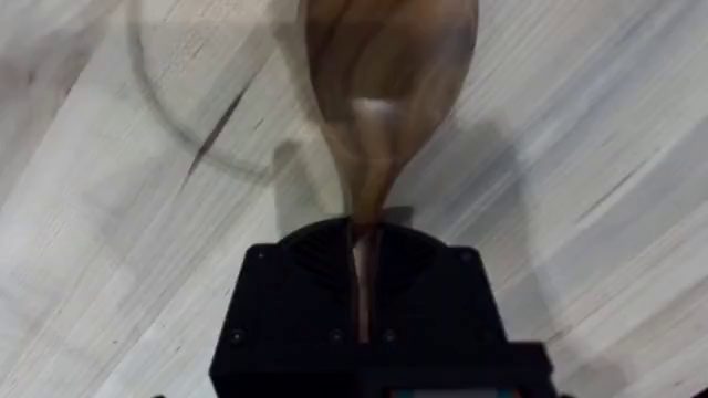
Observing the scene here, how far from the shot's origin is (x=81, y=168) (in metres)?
0.188

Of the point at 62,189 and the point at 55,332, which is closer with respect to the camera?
the point at 62,189

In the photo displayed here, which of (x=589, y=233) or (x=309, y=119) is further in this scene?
(x=589, y=233)

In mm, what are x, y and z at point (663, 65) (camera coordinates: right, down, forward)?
(138, -58, 184)

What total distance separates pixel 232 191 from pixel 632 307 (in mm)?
239

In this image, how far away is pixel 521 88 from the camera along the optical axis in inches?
7.26

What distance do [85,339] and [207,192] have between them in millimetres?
121

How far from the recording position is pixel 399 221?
0.210m

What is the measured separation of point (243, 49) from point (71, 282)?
0.508 feet

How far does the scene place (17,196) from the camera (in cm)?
19.2

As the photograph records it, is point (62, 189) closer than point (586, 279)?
Yes

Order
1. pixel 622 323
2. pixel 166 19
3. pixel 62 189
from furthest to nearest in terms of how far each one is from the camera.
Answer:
pixel 622 323
pixel 62 189
pixel 166 19

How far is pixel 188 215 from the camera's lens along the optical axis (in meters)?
0.201

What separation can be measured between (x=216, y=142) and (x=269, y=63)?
4.4 cm

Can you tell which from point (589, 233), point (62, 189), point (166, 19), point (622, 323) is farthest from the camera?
point (622, 323)

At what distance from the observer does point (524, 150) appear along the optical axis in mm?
197

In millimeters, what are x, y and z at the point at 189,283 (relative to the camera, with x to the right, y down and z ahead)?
(-91, 49, 217)

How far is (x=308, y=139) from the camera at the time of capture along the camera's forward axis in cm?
18.9

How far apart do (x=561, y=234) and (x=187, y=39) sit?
206 mm

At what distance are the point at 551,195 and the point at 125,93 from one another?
208mm

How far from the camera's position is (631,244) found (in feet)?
0.731

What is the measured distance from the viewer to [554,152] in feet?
0.650

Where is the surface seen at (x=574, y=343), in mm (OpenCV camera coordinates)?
(133, 93, 250)
